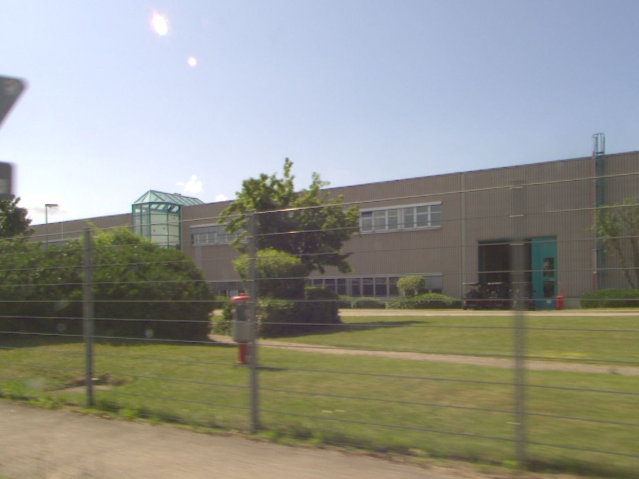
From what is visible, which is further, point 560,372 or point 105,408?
point 560,372

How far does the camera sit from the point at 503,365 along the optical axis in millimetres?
9785

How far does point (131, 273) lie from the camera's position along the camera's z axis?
1278 cm

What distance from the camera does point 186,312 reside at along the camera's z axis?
1283cm

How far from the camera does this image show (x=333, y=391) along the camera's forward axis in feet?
23.2

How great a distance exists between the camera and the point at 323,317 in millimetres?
18410

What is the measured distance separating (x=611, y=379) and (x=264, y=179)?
573 inches

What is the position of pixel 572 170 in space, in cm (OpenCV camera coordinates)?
(1781, -465, 4153)

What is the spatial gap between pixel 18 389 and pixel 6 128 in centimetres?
585

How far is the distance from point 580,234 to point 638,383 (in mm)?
36897

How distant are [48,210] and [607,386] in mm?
45633

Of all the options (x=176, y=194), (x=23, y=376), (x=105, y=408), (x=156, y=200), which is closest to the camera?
(x=105, y=408)

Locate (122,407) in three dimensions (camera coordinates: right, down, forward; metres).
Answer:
(-2.25, 1.84, 6.58)

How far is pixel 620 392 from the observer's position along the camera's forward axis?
598cm

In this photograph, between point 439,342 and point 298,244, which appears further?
point 298,244

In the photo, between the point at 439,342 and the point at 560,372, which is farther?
the point at 439,342

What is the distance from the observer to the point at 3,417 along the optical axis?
660 cm

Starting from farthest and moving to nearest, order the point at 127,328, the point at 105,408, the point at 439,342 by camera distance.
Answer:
the point at 439,342 → the point at 127,328 → the point at 105,408

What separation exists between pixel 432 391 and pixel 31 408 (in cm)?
486

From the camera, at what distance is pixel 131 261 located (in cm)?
1312

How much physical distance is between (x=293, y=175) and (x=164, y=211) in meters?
47.6

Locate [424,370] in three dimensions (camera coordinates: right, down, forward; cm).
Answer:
(154, 184, 842)

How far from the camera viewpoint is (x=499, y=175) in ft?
145
